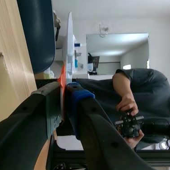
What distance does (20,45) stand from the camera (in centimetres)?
47.6

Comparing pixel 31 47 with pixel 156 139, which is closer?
pixel 31 47

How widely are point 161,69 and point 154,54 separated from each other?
0.232m

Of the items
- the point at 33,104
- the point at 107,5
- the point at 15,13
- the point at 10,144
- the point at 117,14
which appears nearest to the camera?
the point at 10,144

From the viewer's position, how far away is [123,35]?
2547 mm

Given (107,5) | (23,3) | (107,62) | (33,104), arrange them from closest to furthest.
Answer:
(33,104) < (23,3) < (107,5) < (107,62)

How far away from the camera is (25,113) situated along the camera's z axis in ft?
0.268

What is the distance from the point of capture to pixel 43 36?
1.895 ft

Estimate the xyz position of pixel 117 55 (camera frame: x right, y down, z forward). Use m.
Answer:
(0.554, -0.501, 3.030)

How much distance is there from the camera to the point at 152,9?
222.4 centimetres

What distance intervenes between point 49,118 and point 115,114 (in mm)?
974

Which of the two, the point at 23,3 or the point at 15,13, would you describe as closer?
the point at 15,13

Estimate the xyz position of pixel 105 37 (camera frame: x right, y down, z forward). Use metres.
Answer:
(0.303, -0.699, 2.586)

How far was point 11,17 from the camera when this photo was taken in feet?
1.395

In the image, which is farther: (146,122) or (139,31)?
(139,31)

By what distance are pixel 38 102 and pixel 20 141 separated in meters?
0.024

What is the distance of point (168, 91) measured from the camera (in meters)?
1.163

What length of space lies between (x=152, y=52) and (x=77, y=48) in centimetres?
106.5

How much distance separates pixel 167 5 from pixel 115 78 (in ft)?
5.141

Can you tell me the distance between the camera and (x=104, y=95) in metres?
1.125

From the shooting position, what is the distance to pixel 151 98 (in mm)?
1131

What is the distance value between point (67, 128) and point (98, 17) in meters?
1.833

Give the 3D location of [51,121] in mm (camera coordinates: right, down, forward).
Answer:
(-21, 22, 109)
